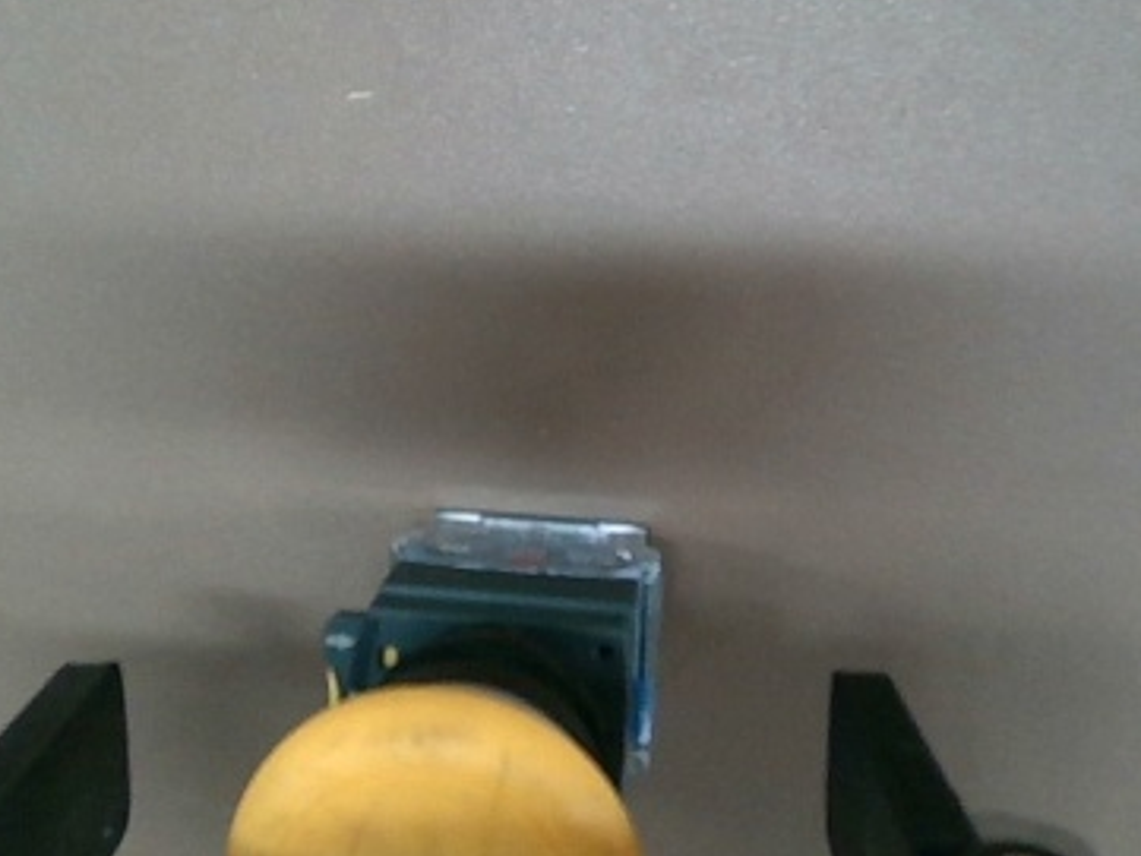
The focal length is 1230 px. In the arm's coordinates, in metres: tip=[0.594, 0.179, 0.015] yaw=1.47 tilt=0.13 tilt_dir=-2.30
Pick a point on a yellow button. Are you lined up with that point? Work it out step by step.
Yellow button: pixel (453, 841)
Where the gripper would land: (490, 705)
Offset right in the image: about 0.007 m (measured in the arm's xy plane; from this camera angle, the point appears left of the landing spot)
Offset up in the image: about 0.012 m (measured in the arm's xy plane; from this camera angle, the point appears below the landing spot)
Image right, in the arm's axes = (cos(yaw), sin(yaw)) = (cos(1.47), sin(1.47)) = (0.101, 0.995)
Image up, in the arm's axes = (-sin(yaw), cos(yaw)) = (-0.995, 0.101)
Move = offset right * image right + offset up * image up = 0.007 * (0.101, 0.995) + 0.012 * (-0.995, 0.101) = (-0.011, 0.008) m
New position = tip + move = (0.594, 0.179) + (-0.011, 0.008) = (0.583, 0.187) m
Distance to move = sqrt((-0.011)^2 + 0.008^2) = 0.014 m
Lined up (within 0.02 m)? 0.014 < 0.02, so yes
